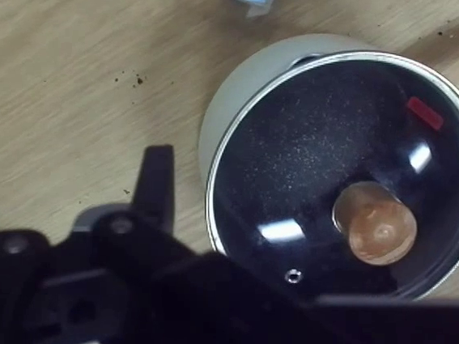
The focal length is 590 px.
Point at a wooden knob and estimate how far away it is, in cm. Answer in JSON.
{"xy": [380, 229], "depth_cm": 29.1}
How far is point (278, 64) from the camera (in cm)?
33.5
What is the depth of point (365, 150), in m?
0.33
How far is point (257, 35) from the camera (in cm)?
39.8
